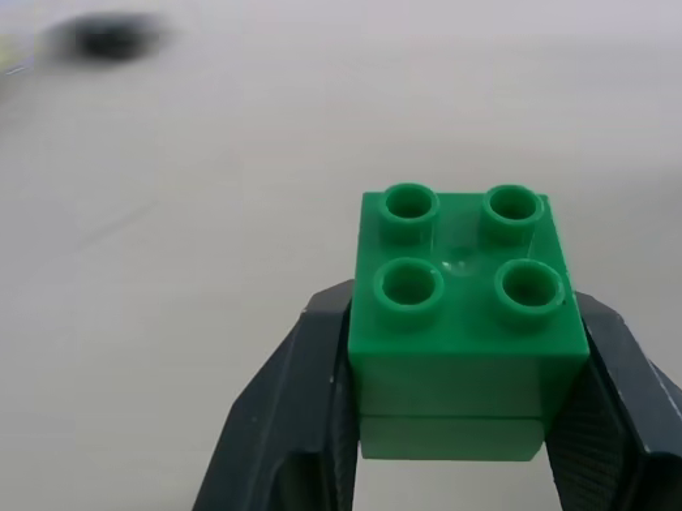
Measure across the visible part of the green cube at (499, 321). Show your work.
Physical span ≈ 3.2 cm
Opposite edges: (351, 320), (581, 323)
Apparent span = √((581 − 351)² + (323 − 320)²) = 230 px
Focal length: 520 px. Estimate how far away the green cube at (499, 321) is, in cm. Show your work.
Distance from the camera = focal length × physical span ÷ apparent span = 520 × 3.2 ÷ 230 = 7.2 cm
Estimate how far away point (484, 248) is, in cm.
8.0
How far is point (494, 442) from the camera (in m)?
0.09
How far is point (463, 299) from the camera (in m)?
0.07
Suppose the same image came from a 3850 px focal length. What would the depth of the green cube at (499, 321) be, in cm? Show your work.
Distance from the camera = focal length × physical span ÷ apparent span = 3850 × 3.2 ÷ 230 = 53.6 cm
